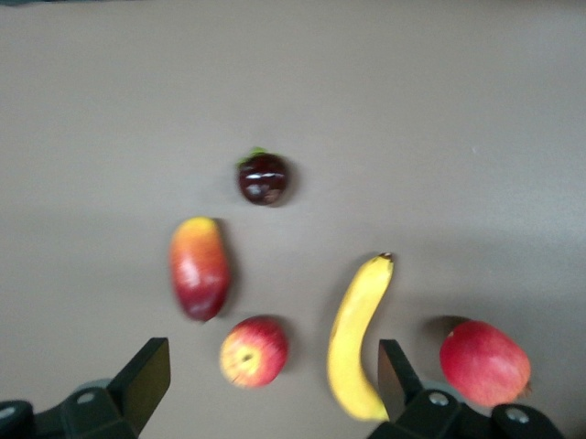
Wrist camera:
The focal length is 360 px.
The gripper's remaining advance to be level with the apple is 20.0 cm.
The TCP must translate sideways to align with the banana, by 7.9 cm right.
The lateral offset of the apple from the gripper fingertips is 3.4 cm left.
